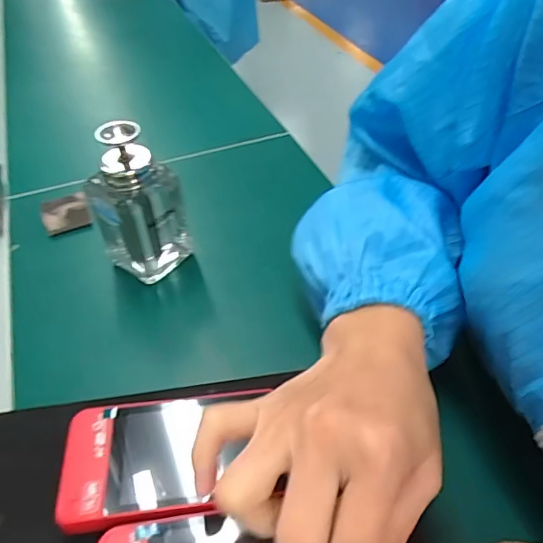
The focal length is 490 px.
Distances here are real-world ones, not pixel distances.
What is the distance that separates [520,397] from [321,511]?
10.7 centimetres

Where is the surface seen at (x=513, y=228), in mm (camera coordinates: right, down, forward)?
(107, -19, 216)

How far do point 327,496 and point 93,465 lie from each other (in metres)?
0.131

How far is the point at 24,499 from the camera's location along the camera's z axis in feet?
0.855

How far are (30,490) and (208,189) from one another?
29.5 cm

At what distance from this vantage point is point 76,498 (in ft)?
0.792

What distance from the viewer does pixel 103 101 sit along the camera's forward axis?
93.8 centimetres

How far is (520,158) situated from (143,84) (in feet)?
2.787

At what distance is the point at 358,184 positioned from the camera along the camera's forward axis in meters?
0.321

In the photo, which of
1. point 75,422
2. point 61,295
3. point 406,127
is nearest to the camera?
point 75,422

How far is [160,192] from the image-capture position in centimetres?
34.5

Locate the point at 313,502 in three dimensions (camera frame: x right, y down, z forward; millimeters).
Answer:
(17, 92, 193)

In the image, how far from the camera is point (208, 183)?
18.71 inches

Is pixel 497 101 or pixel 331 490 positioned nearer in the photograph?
pixel 331 490

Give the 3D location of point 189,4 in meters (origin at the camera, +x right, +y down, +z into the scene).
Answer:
(-0.204, -0.667, 1.213)

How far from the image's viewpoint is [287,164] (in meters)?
0.501

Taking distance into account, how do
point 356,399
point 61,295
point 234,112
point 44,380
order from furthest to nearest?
point 234,112, point 61,295, point 44,380, point 356,399

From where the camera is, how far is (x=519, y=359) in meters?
0.216

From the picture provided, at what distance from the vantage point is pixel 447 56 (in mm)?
273

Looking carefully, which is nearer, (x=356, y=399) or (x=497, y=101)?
(x=356, y=399)

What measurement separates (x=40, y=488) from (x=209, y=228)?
238mm

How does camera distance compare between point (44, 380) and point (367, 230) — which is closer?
point (367, 230)

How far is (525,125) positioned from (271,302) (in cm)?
21.6
